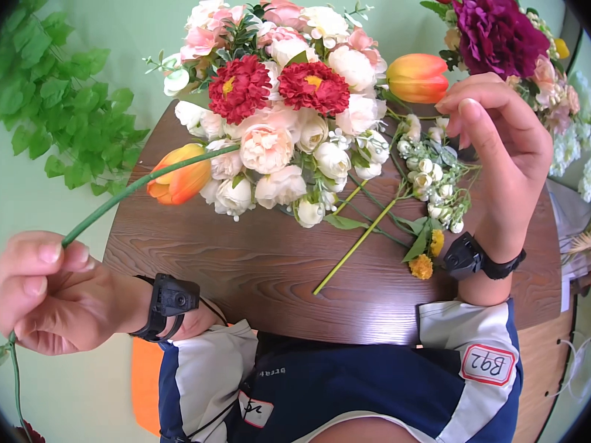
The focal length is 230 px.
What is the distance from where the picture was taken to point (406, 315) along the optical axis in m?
0.309

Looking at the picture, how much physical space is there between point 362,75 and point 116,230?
0.618 metres

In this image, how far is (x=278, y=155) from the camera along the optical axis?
0.141 metres

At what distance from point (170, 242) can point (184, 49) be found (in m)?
0.377

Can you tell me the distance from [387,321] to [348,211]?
0.638 ft

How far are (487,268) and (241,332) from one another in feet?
1.083

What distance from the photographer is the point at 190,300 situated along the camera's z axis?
162 mm

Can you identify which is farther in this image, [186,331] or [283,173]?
[186,331]

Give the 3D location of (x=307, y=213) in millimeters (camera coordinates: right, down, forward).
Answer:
(9, -7, 173)

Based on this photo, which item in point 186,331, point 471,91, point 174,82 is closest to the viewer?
point 471,91

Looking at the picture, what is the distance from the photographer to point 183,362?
21.2 centimetres

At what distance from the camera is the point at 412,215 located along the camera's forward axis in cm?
36.2

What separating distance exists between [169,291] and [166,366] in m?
0.152

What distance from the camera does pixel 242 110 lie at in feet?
0.375

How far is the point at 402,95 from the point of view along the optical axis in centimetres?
12.9

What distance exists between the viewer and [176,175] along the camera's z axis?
0.400 ft

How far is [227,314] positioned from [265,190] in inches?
11.42

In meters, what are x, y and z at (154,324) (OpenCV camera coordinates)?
(-0.130, 0.097, 0.165)

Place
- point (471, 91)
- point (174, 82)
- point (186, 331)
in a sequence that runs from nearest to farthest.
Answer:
point (471, 91) → point (174, 82) → point (186, 331)

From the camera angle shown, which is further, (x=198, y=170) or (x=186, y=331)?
(x=186, y=331)

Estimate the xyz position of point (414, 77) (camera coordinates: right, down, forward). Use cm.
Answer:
(7.9, -9.4, 11.1)

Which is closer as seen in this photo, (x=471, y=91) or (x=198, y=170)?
(x=471, y=91)

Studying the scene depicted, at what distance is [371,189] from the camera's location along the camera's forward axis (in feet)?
1.282
